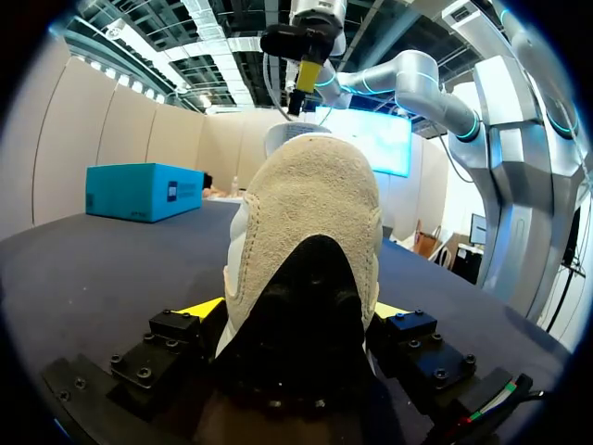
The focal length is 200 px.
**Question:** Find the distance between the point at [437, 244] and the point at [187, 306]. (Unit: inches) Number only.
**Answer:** 72.3

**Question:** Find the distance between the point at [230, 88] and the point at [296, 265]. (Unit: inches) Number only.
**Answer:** 222.7

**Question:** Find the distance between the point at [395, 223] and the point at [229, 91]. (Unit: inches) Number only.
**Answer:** 202.8

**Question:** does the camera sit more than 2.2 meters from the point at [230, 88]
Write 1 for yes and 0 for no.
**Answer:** 1

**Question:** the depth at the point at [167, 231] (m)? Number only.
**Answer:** 0.337

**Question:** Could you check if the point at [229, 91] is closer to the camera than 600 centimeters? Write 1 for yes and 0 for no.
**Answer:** 1

